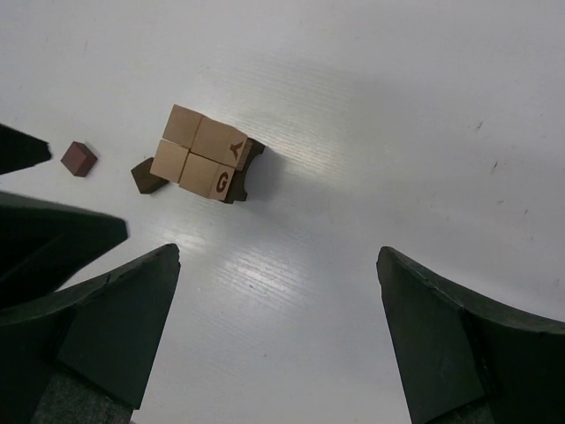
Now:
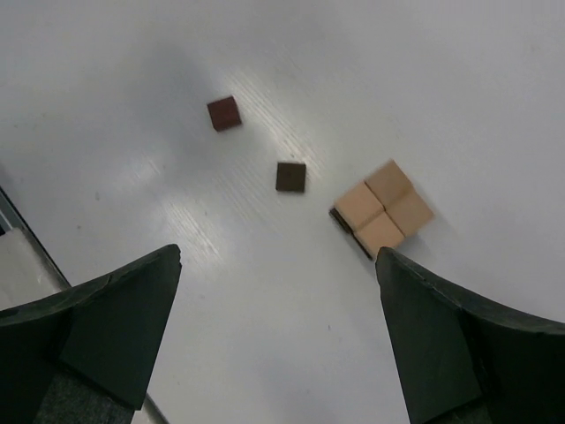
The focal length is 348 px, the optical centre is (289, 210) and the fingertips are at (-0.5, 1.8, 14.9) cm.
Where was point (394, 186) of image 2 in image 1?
[188, 128]
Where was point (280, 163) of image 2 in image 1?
[132, 170]
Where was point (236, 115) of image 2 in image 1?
[84, 154]
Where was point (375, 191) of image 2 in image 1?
[176, 140]
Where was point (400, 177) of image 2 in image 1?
[187, 115]
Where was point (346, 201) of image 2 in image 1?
[159, 165]
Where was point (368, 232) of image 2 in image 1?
[188, 179]
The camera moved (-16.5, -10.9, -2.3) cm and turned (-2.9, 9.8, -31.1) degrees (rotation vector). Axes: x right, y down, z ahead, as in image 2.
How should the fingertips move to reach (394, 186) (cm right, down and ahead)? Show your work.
Match in image 1: (188, 128)
Lens distortion: small
Corrected for the turn = (188, 128) rotated by (2.9, -9.8, 31.1) degrees = (188, 45)
Disparity in x = 188 - 394 = -206 px
Pixels from centre = 188 - 289 = -101 px
Depth = (focal length * move right - pixels from centre * move ahead) / disparity = (348 * (-16.5) - (-101) * (-2.3)) / (-206) = (-5742 - 232.3) / (-206) = -5974.3 / (-206) = 29.0 cm
Right of the camera = (x - centre x) * depth / focal length = (394 - 289) * 29.0 / 348 = 8.8 cm
Down from the camera = (y - centre y) * depth / focal length = (186 - 210) * 29.0 / 348 = -2.0 cm
From the fingertips = (right, down, depth) - fingertips = (8.8, -2.0, 29.0) - (-0.5, 1.8, 14.9) = (9.3, -3.8, 14.1) cm
Is that point where the fingertips would close? no
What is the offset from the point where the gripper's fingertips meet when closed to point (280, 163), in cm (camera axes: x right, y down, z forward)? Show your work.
Match in image 1: (132, 170)
Lens distortion: small
Corrected for the turn = (132, 170) rotated by (2.9, -9.8, 31.1) degrees = (109, 48)
Disparity in x = 109 - 280 = -171 px
Pixels from centre = 109 - 289 = -180 px
Depth = (focal length * move right - pixels from centre * move ahead) / disparity = (348 * (-16.5) - (-180) * (-2.3)) / (-171) = (-5742 - 414) / (-171) = -6156 / (-171) = 36.0 cm
Right of the camera = (x - centre x) * depth / focal length = (280 - 289) * 36.0 / 348 = -0.9 cm
Down from the camera = (y - centre y) * depth / focal length = (163 - 210) * 36.0 / 348 = -4.9 cm
From the fingertips = (right, down, depth) - fingertips = (-0.9, -4.9, 36.0) - (-0.5, 1.8, 14.9) = (-0.4, -6.7, 21.1) cm
Is that point where the fingertips would close? no
